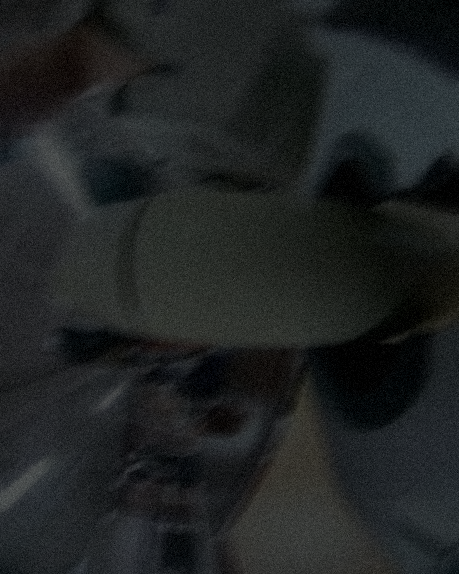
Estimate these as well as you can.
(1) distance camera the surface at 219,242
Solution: 58 millimeters
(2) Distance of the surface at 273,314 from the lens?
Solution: 64 millimeters
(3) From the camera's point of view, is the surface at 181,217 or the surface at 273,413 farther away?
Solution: the surface at 273,413
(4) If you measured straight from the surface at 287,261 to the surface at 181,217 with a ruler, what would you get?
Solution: 43 millimeters
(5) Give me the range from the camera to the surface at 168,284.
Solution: 59 millimeters
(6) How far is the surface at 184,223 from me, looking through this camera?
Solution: 60 millimeters
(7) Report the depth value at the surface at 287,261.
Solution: 57 millimeters
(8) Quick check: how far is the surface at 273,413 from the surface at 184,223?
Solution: 683 millimeters
